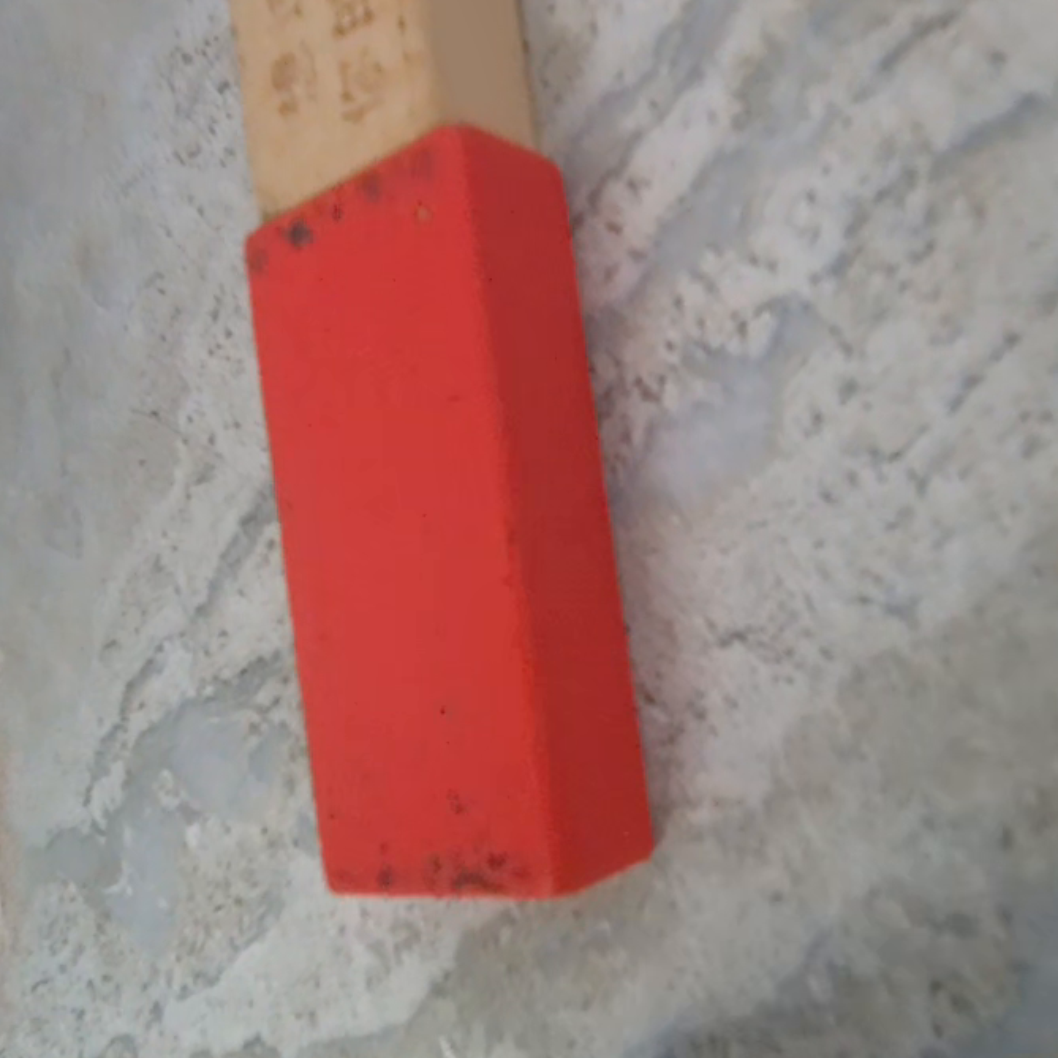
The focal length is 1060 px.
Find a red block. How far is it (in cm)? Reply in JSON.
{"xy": [456, 519], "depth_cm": 9.0}
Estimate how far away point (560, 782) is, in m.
0.087
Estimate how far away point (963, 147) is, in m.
0.079
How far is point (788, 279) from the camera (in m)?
0.088
